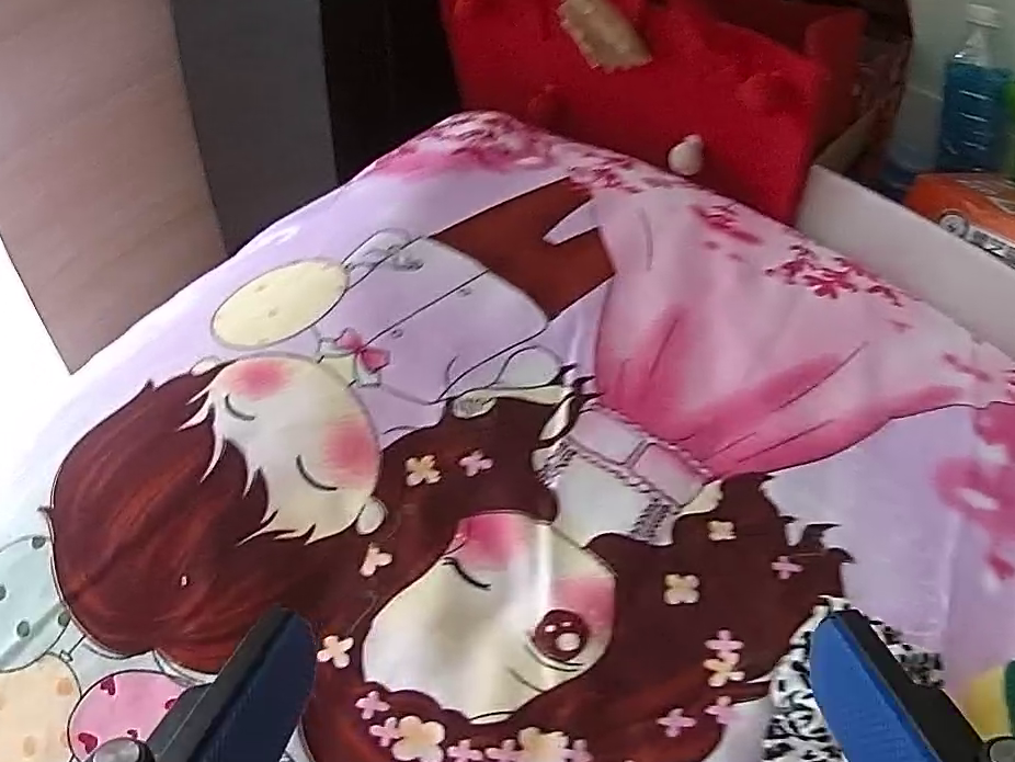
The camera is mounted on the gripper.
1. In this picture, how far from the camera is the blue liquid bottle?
0.500 m
